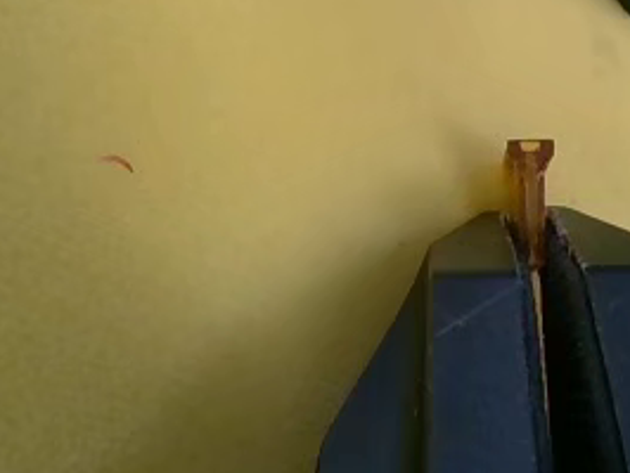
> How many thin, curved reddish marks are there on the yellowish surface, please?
Just one.
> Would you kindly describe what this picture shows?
A dark gripper holds a small, translucent amber-brown piece above a plain yellowish surface with a little reddish curved mark on it.
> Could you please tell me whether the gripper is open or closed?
The gripper is nearly closed, with its jaws holding a small object.
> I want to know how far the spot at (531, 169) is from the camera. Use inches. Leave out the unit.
4.1
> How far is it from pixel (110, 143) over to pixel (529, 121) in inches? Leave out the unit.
2.3
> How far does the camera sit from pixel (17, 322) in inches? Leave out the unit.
2.9
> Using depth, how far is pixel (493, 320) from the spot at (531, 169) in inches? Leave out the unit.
1.4
